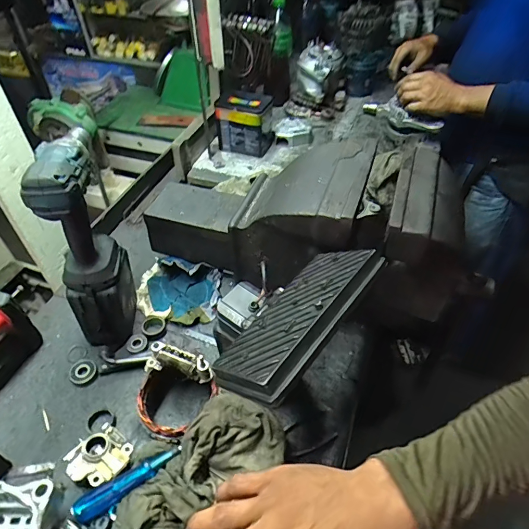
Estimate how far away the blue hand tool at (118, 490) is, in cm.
50.2
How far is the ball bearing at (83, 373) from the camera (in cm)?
63.2
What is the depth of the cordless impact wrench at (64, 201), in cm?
60.3
